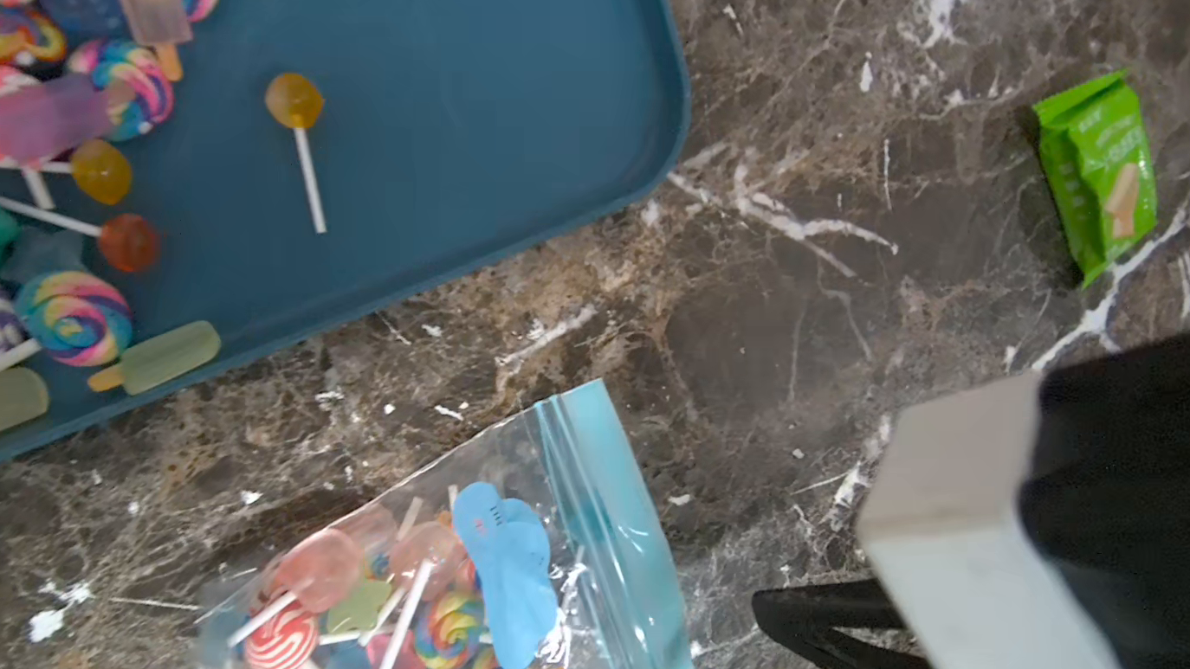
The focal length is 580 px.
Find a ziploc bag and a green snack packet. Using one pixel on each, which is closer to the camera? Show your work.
Ziploc bag: at (515, 549), depth ≈ 18.3 cm
Green snack packet: at (1092, 142), depth ≈ 25.2 cm
Compare the depths: 18.3 < 25.2
Answer: ziploc bag
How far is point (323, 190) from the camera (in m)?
0.18
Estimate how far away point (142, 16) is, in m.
0.16
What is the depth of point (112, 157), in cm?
15.8
